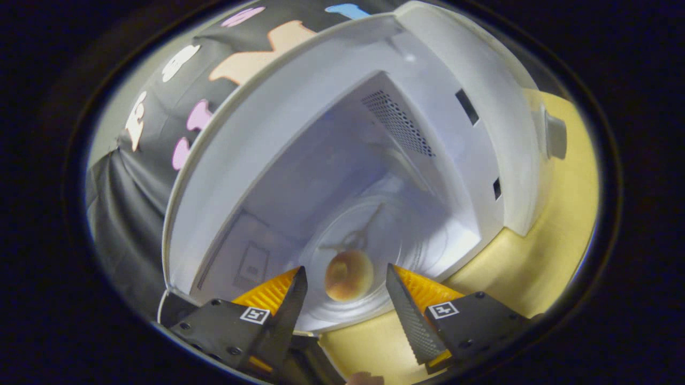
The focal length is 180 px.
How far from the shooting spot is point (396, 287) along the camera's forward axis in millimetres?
109

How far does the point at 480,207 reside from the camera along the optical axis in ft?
0.324

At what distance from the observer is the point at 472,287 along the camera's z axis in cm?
12.4

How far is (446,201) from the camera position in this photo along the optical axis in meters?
0.150

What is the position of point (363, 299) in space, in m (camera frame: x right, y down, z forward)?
(0.023, 0.131, 0.159)

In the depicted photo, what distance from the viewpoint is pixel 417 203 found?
0.212m

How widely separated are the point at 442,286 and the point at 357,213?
0.195 metres

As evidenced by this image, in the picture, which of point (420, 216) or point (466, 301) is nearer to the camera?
point (466, 301)

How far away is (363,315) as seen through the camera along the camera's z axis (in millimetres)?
146

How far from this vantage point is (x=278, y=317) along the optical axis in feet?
0.216

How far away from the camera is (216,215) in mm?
66

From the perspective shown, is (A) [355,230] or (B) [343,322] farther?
(A) [355,230]

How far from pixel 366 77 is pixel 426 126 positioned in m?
0.040

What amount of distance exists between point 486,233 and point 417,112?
0.476 ft

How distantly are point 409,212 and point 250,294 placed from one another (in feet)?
0.666

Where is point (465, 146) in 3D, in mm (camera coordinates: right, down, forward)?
(68, -31, 73)

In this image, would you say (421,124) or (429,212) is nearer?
(421,124)
